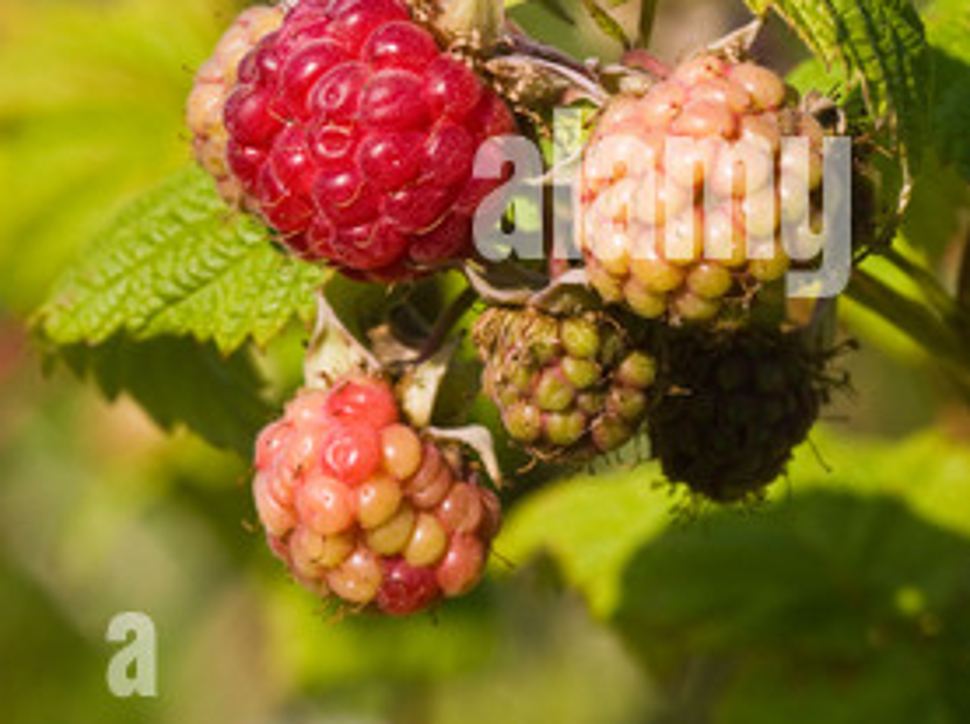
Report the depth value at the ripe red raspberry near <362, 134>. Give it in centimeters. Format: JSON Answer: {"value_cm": 17.8}
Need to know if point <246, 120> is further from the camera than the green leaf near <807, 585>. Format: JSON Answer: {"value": false}
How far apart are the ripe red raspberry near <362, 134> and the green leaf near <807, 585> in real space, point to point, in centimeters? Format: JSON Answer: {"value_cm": 8.9}
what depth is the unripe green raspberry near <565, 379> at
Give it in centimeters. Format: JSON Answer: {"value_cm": 17.8}
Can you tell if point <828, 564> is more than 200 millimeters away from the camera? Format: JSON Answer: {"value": true}
